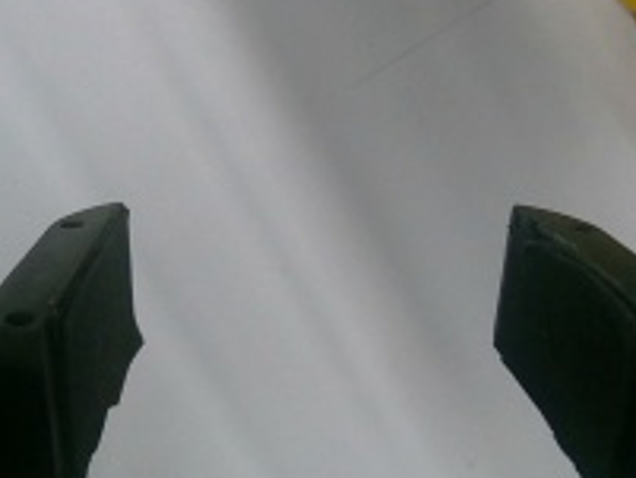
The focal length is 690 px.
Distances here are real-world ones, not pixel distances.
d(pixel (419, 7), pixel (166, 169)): 0.120 m
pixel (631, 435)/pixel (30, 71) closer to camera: pixel (631, 435)
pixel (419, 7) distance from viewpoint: 0.279 m
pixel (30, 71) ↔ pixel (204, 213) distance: 0.086 m
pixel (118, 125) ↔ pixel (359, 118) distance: 0.097 m
